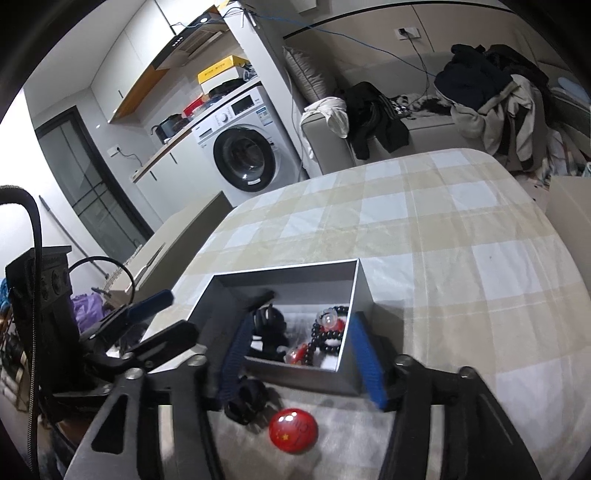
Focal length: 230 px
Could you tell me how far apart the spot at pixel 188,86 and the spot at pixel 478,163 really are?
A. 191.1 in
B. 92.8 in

B

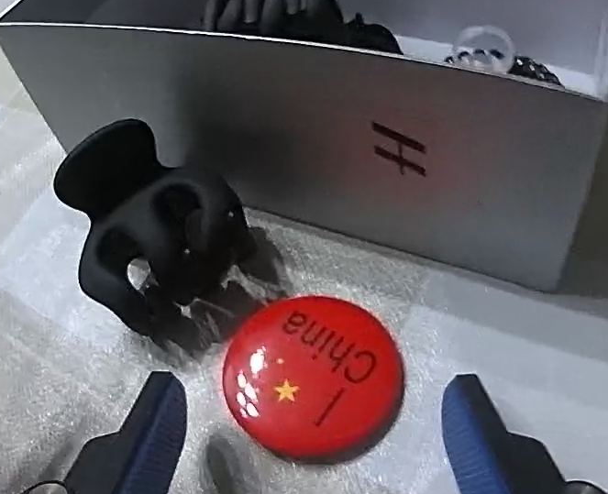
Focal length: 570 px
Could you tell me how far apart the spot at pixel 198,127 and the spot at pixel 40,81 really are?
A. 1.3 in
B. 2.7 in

B

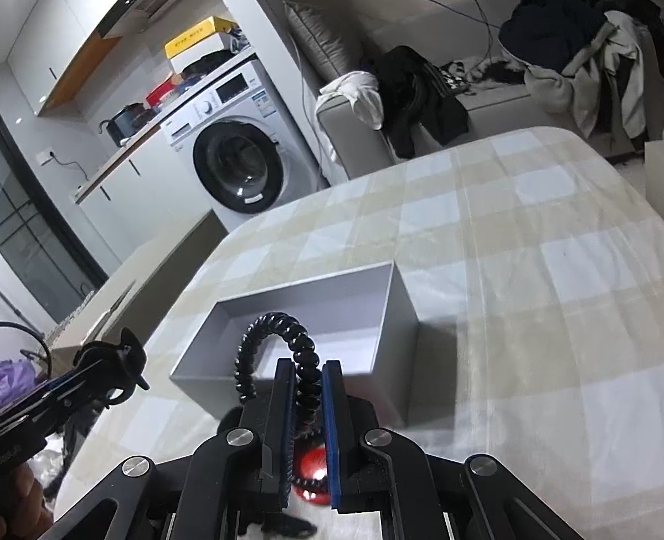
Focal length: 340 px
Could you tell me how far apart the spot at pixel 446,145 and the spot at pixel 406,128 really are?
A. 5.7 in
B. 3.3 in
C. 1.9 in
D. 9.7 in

A

